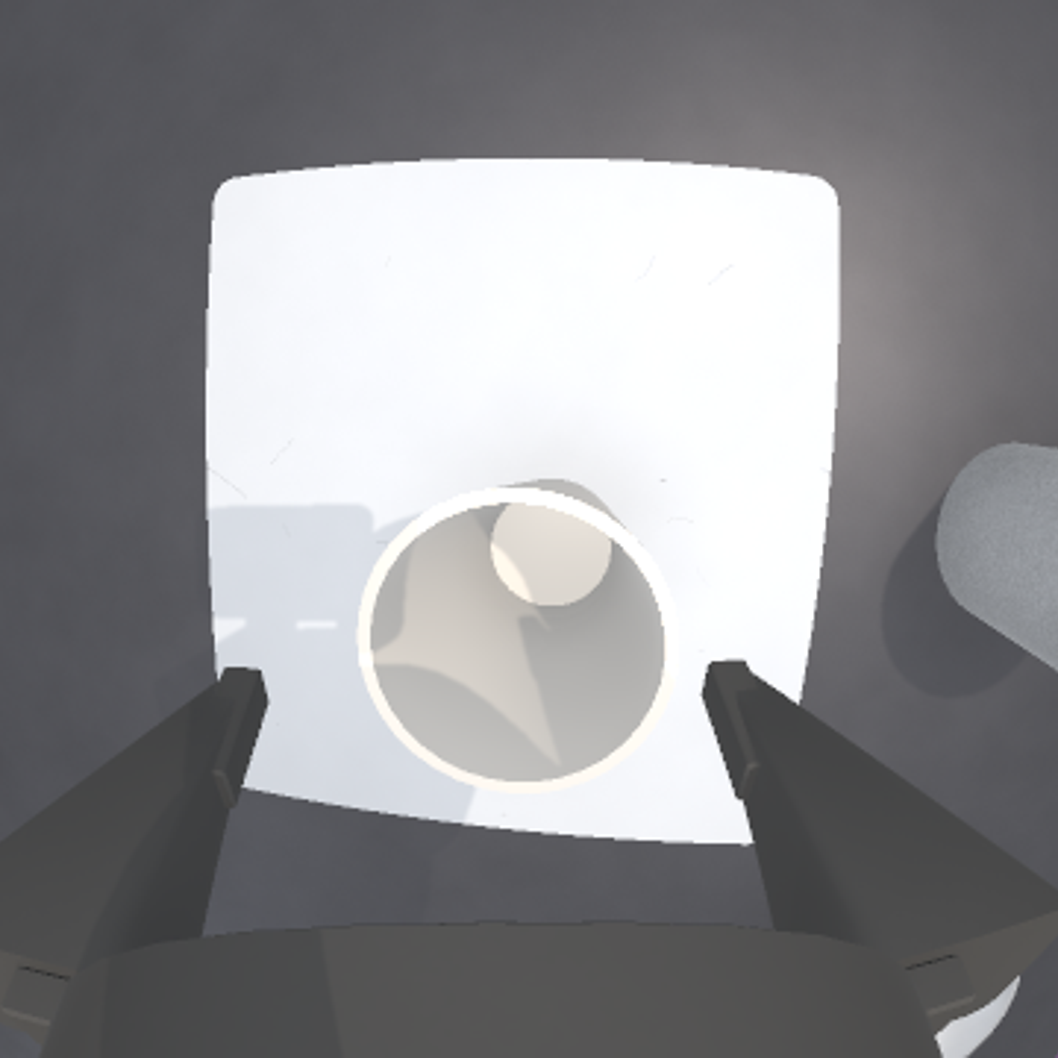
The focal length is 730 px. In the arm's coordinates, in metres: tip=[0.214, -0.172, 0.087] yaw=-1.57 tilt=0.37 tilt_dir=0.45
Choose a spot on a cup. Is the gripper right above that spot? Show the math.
Cup: pixel (518, 639)
Spot straight below the gripper: (551, 525)
Offset right in the picture ≈ -0.008 m
Offset up in the picture ≈ -0.032 m
Picture right, in the arm's axes = (cos(yaw), sin(yaw)) = (cos(-1.57), sin(-1.57)) = (0.001, -1.000)
Picture up, in the arm's axes = (-sin(yaw), cos(yaw)) = (1.000, 0.001)
Move = offset right * picture right + offset up * picture up = -0.008 * (0.001, -1.000) + (-0.032) * (1.000, 0.001) = (-0.032, 0.008) m
New position = tip + move = (0.214, -0.172) + (-0.032, 0.008) = (0.182, -0.164) m
Length of the move = sqrt((-0.032)^2 + 0.008^2) = 0.033 m
Lined up (within 0.02 m)? 0.033 >= 0.02, so no
